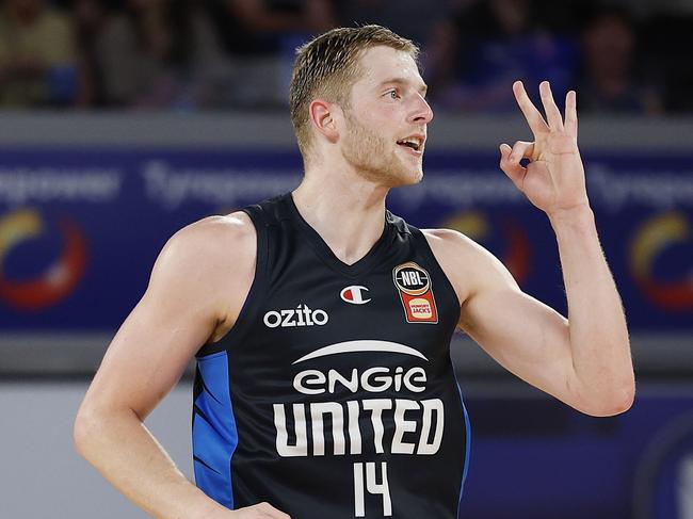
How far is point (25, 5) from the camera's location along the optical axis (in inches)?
601

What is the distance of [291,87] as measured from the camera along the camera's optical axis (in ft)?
25.1

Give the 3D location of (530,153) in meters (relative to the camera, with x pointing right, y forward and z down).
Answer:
(0.52, 7.22, -0.30)

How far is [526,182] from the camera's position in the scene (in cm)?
712

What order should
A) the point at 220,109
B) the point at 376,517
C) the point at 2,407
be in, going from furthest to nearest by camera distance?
1. the point at 220,109
2. the point at 2,407
3. the point at 376,517

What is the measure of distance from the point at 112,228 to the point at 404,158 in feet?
22.1

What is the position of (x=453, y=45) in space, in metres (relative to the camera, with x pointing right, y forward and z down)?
(0.68, 16.14, -1.35)

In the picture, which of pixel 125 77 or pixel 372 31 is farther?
pixel 125 77

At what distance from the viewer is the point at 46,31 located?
15.3m

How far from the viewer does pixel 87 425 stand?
21.2 ft

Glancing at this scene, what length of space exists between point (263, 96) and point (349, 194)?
801 cm

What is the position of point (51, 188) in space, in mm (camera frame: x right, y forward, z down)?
(-1557, 13523, -377)

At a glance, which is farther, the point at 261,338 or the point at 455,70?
the point at 455,70

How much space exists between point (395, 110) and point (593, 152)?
7383mm

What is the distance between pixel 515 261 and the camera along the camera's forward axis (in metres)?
14.3

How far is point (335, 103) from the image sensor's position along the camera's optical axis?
7.34m

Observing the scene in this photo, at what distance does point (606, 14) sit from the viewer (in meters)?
16.9

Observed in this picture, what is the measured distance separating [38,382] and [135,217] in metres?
1.12

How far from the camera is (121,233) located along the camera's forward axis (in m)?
13.7

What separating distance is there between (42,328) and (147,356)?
7119mm

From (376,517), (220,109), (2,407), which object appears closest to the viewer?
(376,517)

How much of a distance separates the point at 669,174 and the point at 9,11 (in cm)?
406

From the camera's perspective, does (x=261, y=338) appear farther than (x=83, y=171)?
No
